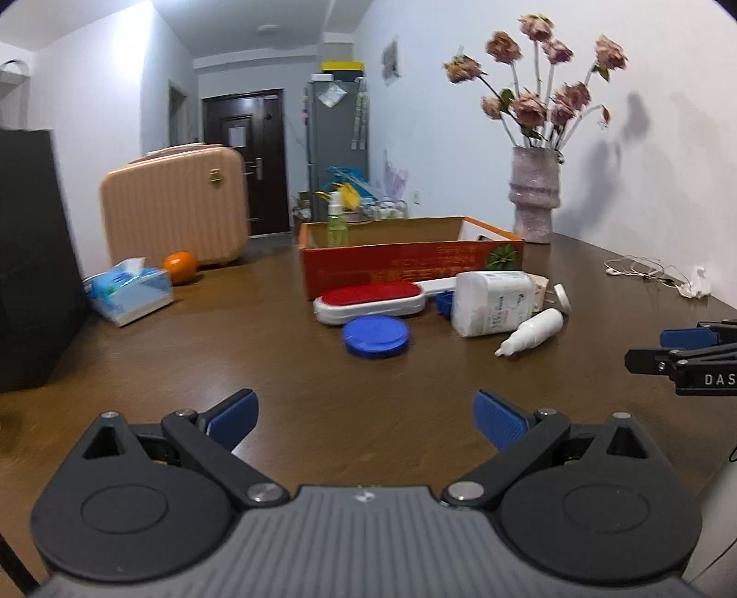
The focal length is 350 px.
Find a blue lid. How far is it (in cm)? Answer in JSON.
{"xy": [380, 337], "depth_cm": 33.3}
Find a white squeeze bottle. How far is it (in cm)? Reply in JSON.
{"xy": [538, 329], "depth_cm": 31.8}
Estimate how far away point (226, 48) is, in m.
3.222
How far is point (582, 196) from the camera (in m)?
0.812
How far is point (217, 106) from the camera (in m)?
3.914
